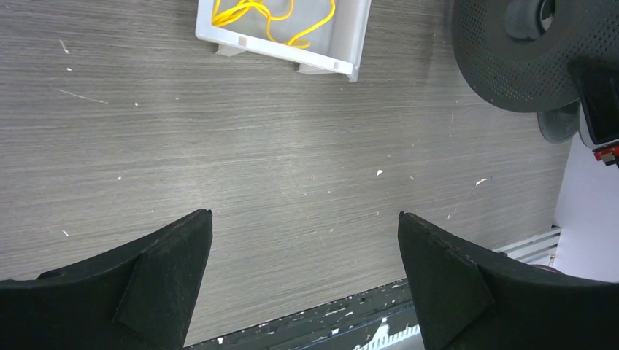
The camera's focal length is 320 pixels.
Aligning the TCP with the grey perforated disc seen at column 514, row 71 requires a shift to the right.
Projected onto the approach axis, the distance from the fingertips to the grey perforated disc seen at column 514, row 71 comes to 217 mm.
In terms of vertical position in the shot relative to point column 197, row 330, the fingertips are further up.
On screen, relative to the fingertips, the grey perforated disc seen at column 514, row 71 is higher.
